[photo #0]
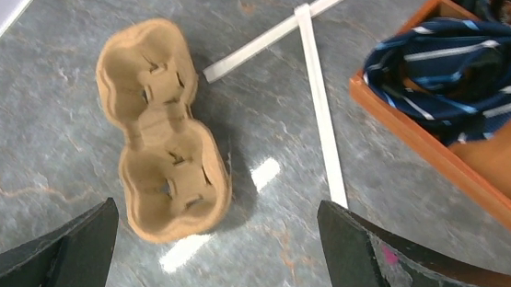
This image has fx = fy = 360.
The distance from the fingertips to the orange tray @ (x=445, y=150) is 195 mm.
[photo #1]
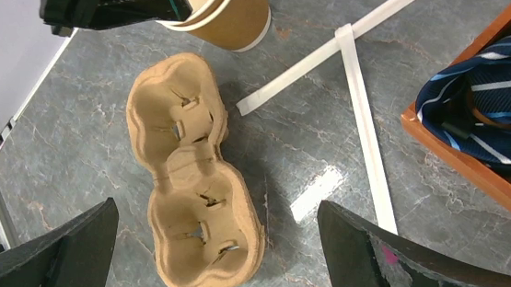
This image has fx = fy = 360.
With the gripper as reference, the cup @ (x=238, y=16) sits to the right.
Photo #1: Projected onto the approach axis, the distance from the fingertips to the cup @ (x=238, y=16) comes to 198 mm.
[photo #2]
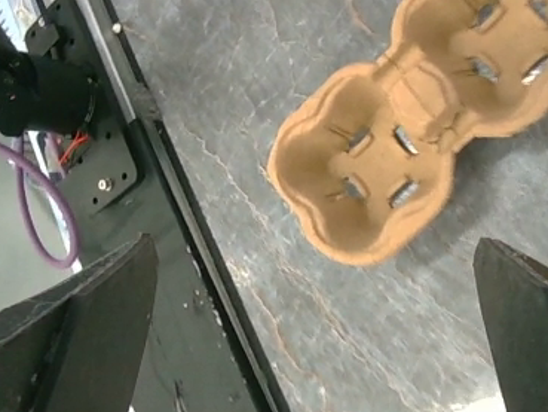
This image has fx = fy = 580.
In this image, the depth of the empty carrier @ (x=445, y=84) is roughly 317 mm.
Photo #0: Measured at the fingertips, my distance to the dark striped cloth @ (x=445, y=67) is 198 mm.
